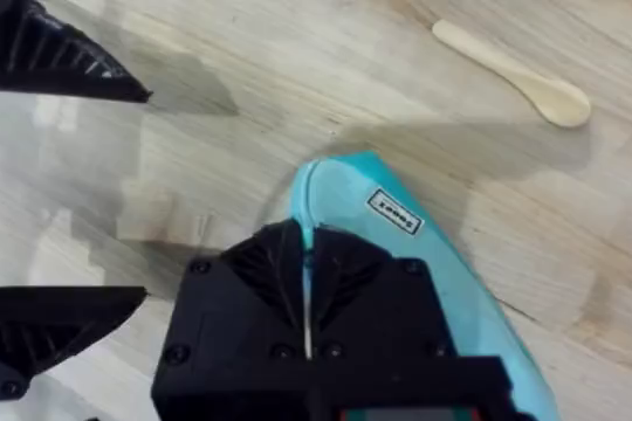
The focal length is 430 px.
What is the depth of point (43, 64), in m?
0.18
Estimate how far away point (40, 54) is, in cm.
17.6
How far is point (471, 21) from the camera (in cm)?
27.8
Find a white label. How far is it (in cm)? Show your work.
Position in the image: (383, 204)
Edges: (372, 196), (418, 229)
Span in the image = √((418 - 372)² + (229 - 196)²) = 57 px
Physical span ≈ 3.1 cm
Depth = focal length × physical span / span in the image = 430 × 3.1 / 57 = 23.4 cm
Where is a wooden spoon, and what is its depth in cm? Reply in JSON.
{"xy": [560, 99], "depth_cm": 26.7}
